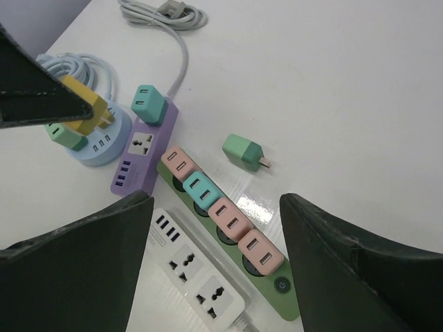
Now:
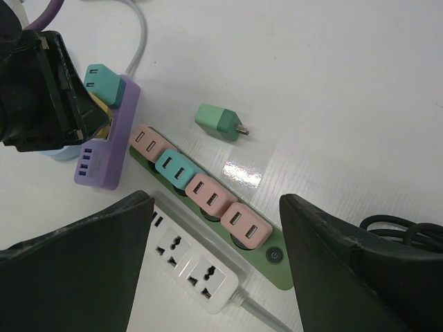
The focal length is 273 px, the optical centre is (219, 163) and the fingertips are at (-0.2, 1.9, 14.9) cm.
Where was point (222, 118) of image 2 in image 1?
[248, 149]
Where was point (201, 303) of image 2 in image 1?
[206, 322]
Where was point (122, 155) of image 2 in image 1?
[156, 171]
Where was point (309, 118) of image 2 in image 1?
[327, 160]
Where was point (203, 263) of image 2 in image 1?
[212, 283]
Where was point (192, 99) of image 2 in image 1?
[222, 128]
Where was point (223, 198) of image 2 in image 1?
[243, 224]
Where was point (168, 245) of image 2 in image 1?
[181, 261]
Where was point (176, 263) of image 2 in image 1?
[186, 280]
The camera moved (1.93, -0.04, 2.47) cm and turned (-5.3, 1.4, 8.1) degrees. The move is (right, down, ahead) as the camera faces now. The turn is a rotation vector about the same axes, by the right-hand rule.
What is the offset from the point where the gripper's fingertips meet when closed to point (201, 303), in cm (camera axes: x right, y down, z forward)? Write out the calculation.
Match in image 1: (206, 322)
Lens distortion: small
Corrected for the turn = (206, 322) rotated by (5.3, -1.4, -8.1) degrees = (220, 291)
Disparity in x = 220 − 201 = 19 px
Pixels from centre = 220 − 219 = 1 px
Depth = (focal length × move right − pixels from centre × move ahead) / disparity = (273 × 1.93 − 1 × 2.47) / 19 = (526.89 − 2.47) / 19 = 524.42 / 19 = 27.6 cm
Right of the camera = (x − centre x) × depth / focal length = (201 − 219) × 27.6 / 273 = -1.8 cm
Down from the camera = (y − centre y) × depth / focal length = (303 − 163) × 27.6 / 273 = 14.2 cm
From the fingertips = (right, down, depth) − fingertips = (-1.8, 14.2, 27.6) − (-0.2, 1.9, 14.9) = (-1.6, 12.3, 12.7) cm
Would the fingertips close on that exact spot? no
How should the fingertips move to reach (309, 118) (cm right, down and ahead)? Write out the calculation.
Match in image 1: (327, 160)
Lens distortion: small
Corrected for the turn = (327, 160) rotated by (5.3, -1.4, -8.1) degrees = (317, 120)
Disparity in x = 317 − 309 = 8 px, too small to triangulate
Depth by eye ≈ 31.9 cm
Right of the camera = (x − centre x) × depth / focal length = (309 − 219) × 31.9 / 273 = 10.5 cm
Down from the camera = (y − centre y) × depth / focal length = (118 − 163) × 31.9 / 273 = -5.3 cm
From the fingertips = (right, down, depth) − fingertips = (10.5, -5.3, 31.9) − (-0.2, 1.9, 14.9) = (10.7, -7.2, 17.0) cm
Would the fingertips close on that exact spot? no
